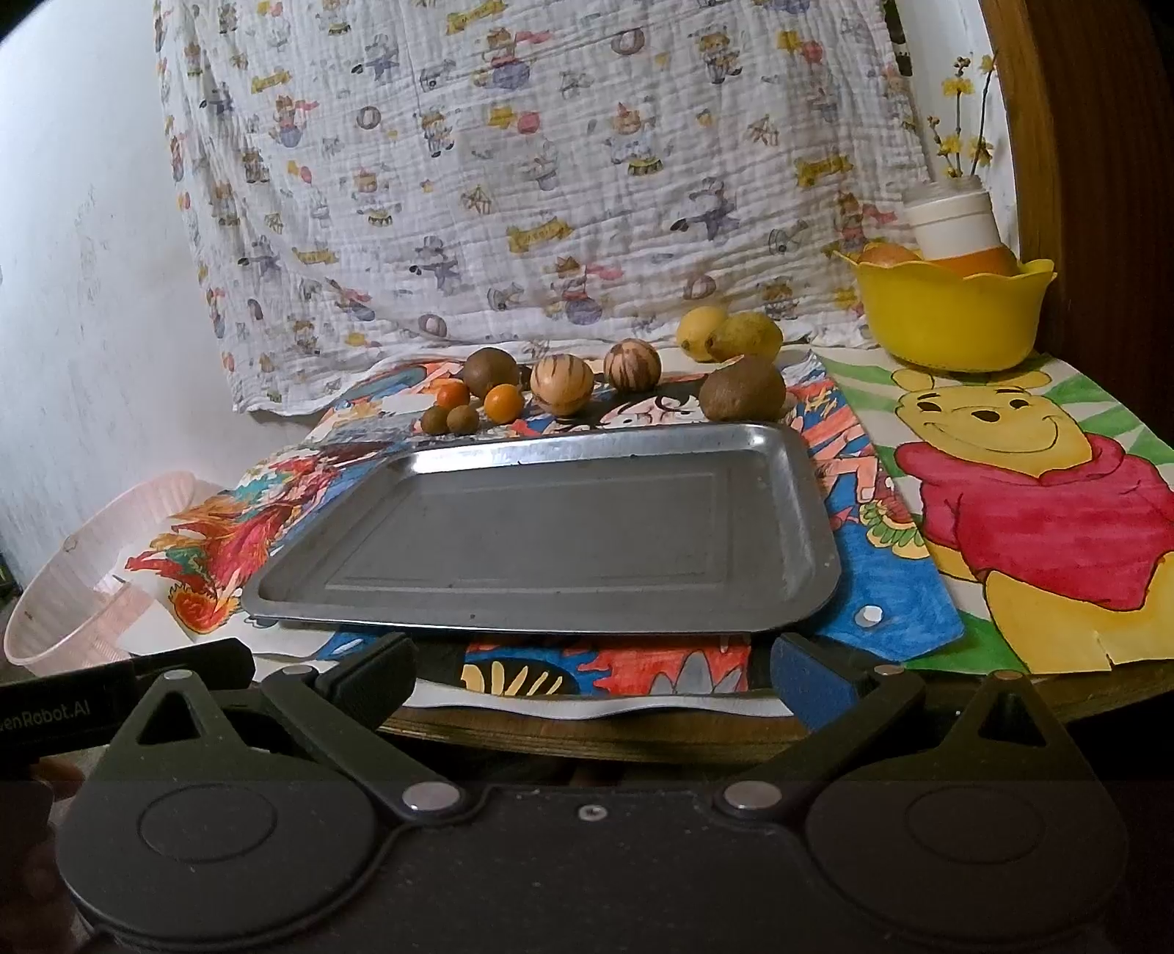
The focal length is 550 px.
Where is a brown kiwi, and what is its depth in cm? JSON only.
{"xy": [491, 372], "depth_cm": 52.1}
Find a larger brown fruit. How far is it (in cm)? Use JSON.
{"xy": [742, 388], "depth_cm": 35.7}
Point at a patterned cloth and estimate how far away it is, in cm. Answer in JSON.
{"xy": [551, 183], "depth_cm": 50.9}
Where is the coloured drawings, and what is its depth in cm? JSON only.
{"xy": [1028, 514], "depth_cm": 21.0}
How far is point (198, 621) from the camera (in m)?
0.278
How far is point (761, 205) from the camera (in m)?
0.481
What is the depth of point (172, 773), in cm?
4.7
